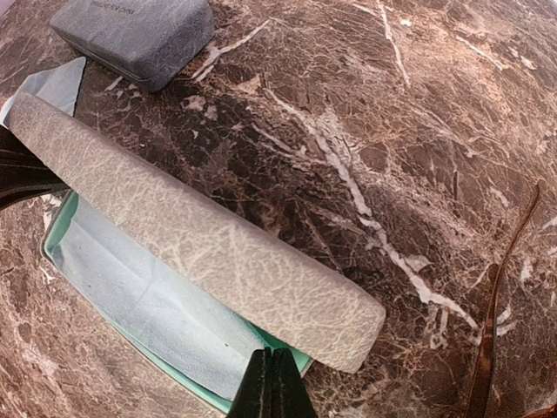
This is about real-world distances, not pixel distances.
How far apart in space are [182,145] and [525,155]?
0.216 meters

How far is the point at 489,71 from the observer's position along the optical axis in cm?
15.7

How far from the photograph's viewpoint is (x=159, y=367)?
0.408 feet

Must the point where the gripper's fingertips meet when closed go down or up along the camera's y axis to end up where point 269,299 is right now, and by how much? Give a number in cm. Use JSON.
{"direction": "up", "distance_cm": 3.3}

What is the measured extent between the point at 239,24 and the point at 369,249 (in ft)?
0.569

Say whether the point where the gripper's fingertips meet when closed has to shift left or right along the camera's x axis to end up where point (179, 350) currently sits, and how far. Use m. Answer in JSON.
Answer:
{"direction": "left", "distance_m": 0.045}

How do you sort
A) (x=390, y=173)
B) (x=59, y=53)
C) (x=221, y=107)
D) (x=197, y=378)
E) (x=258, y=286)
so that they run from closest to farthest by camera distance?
1. (x=258, y=286)
2. (x=197, y=378)
3. (x=390, y=173)
4. (x=221, y=107)
5. (x=59, y=53)

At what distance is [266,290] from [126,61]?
0.162 metres

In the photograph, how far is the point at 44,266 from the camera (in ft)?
0.524

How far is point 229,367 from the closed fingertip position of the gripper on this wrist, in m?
0.047

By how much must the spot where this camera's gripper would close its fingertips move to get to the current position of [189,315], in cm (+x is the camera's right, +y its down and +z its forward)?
(-3.9, -0.1, 4.0)

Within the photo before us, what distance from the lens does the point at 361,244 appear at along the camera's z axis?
5.60 inches

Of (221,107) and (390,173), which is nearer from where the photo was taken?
(390,173)

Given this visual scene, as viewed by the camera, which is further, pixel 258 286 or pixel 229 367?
pixel 229 367

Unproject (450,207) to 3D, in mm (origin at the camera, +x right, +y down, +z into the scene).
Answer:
(96, -1, 141)

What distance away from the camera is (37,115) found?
81 mm

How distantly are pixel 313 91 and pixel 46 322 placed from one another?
0.744 feet

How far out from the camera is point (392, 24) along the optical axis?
0.568ft

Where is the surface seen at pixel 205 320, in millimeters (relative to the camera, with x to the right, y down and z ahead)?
(-30, 52, 132)

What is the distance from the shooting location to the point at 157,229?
2.63 inches

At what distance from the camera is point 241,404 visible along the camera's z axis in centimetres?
6.2

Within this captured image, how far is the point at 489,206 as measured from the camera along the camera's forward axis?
5.42 inches

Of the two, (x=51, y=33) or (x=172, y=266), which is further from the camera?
(x=51, y=33)

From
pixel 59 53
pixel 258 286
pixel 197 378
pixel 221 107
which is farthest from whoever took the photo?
pixel 59 53

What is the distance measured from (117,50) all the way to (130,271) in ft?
0.433

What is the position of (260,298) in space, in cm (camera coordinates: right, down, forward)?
(-0.2, 1.8, 6.1)

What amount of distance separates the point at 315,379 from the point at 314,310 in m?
0.095
